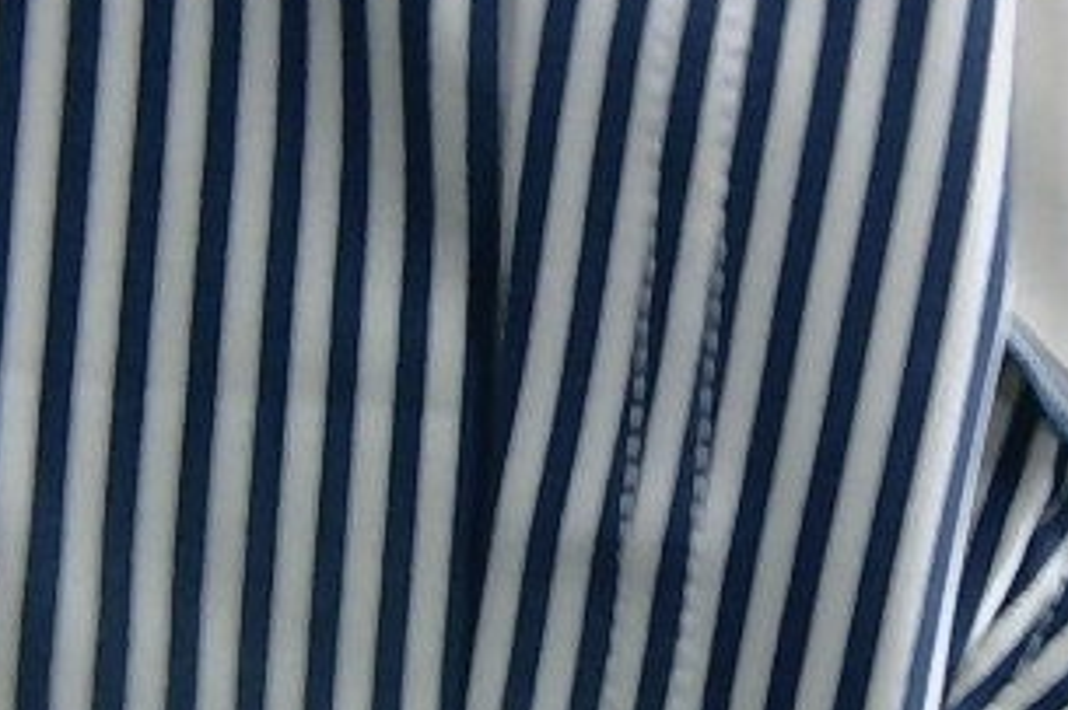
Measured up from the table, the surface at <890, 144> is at 0.019 m.
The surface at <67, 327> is 0.000 m above the table.
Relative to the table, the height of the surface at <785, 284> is 0.016 m.
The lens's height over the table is 0.156 m.
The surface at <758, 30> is 0.017 m above the table.
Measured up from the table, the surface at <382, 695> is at 0.000 m.
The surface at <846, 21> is 0.018 m above the table.
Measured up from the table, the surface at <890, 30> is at 0.019 m.
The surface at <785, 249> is 0.017 m above the table.
